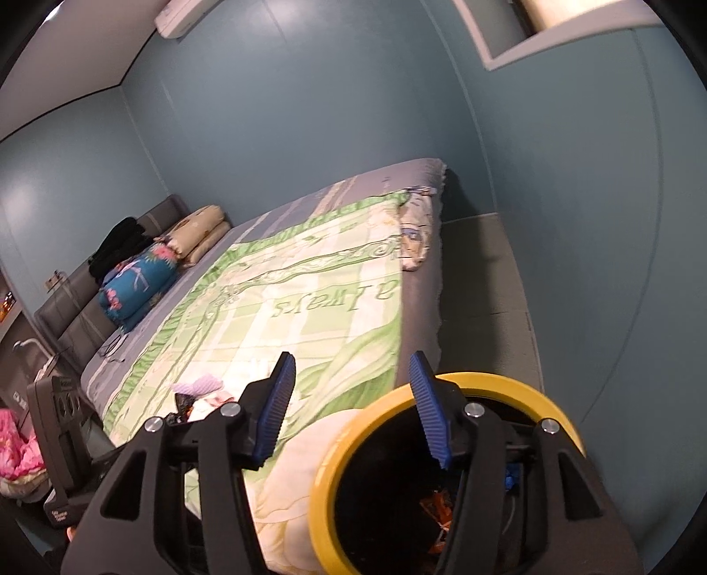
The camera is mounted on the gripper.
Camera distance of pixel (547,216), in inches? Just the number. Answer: 19.1
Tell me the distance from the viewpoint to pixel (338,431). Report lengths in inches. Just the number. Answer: 13.9
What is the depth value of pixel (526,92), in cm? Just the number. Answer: 33.3
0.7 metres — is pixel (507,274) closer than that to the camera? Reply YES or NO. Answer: NO
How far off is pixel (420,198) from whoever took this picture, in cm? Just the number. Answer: 95.0
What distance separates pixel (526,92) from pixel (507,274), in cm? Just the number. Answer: 91.1
